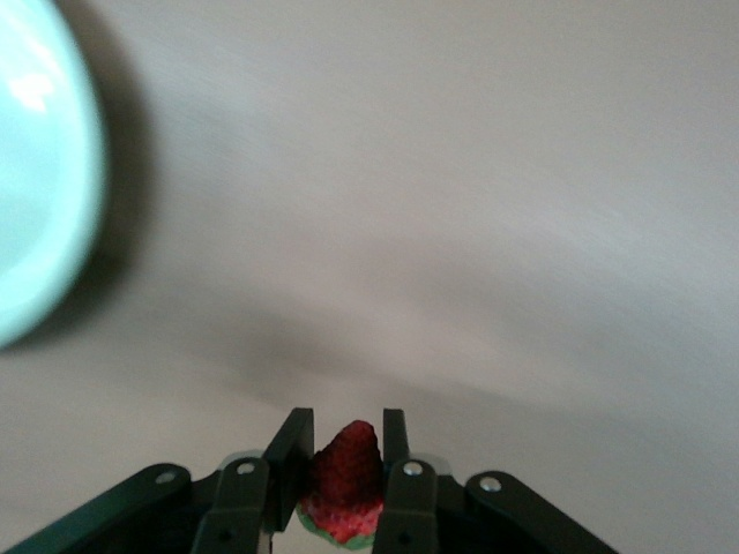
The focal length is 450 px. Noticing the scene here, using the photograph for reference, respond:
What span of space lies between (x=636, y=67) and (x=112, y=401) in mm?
292

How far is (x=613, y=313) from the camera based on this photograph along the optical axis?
8.19 inches

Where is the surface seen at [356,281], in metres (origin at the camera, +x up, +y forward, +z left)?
(0.000, 0.211, 0.008)

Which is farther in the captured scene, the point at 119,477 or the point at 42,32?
the point at 119,477

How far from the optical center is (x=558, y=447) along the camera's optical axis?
0.726 ft

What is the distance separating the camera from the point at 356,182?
203 millimetres

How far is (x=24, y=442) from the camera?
0.769 feet

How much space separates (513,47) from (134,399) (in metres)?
0.245

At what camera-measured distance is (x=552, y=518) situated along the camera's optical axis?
97 mm

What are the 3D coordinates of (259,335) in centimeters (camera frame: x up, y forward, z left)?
(-2.6, 21.8, 5.5)

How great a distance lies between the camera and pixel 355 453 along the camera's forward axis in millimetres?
145

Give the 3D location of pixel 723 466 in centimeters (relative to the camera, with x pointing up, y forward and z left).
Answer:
(-9.1, 22.0, -17.3)

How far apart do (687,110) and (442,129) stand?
105 millimetres

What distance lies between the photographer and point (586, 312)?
20.8 cm

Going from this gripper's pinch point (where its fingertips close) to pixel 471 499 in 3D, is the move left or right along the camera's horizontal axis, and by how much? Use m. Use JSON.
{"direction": "right", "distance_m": 0.034}

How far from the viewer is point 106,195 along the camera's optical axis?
0.208 metres

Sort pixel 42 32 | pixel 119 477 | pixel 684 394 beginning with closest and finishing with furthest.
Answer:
pixel 42 32 → pixel 684 394 → pixel 119 477

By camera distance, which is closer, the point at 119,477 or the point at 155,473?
the point at 155,473

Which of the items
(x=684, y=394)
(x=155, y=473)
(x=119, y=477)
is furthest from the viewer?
(x=119, y=477)

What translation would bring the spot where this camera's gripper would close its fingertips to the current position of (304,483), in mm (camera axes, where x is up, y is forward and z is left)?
(-3, -21, 12)

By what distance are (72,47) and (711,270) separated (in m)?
0.288

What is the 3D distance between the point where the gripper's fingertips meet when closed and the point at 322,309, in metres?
0.071

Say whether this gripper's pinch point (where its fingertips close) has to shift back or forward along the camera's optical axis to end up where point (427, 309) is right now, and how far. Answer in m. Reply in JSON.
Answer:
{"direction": "forward", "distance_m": 0.047}

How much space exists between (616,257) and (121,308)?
23.6cm

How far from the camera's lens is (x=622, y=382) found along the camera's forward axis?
21.4cm

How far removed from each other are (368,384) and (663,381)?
0.464 feet

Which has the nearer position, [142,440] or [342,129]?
[342,129]
